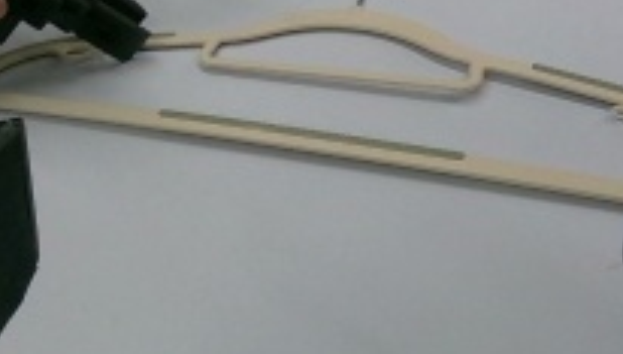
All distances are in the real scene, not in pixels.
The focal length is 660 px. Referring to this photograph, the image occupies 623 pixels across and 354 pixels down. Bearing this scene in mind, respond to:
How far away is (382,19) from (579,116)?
0.407 feet

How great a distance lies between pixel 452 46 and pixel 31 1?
0.23 m

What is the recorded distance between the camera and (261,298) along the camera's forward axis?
25.3cm

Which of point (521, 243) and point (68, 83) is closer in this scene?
point (521, 243)

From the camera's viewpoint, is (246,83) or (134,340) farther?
(246,83)

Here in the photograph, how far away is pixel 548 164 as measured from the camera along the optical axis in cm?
29.4

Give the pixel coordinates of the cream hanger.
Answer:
(313, 134)

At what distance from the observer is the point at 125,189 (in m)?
0.30

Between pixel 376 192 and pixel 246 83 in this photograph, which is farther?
pixel 246 83

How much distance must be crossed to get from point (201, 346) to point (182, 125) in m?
0.12

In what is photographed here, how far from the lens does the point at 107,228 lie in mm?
282

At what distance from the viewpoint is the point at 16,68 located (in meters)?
0.38

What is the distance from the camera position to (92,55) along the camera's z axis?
38.0 centimetres

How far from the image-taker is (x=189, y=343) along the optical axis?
241 millimetres

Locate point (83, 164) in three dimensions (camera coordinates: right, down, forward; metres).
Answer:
(-0.110, -0.006, 0.311)

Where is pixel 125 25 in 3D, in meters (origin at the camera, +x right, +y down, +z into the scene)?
(-0.106, -0.086, 0.361)

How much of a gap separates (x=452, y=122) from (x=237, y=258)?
124 millimetres

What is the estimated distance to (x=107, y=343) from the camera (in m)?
0.24
